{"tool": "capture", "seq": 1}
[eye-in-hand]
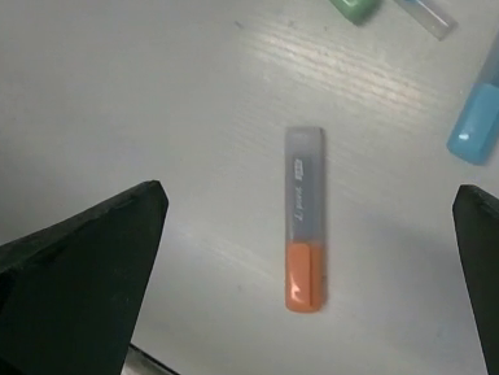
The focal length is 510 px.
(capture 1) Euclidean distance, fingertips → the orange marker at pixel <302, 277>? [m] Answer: ~0.180 m
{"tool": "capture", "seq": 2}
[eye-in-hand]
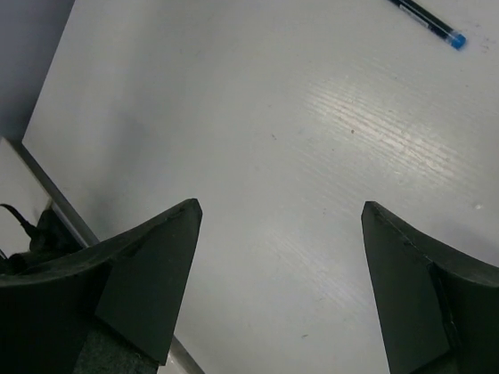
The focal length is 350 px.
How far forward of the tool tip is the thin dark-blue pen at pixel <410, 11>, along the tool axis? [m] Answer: ~0.184 m
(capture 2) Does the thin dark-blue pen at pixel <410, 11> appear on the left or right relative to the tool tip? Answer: right
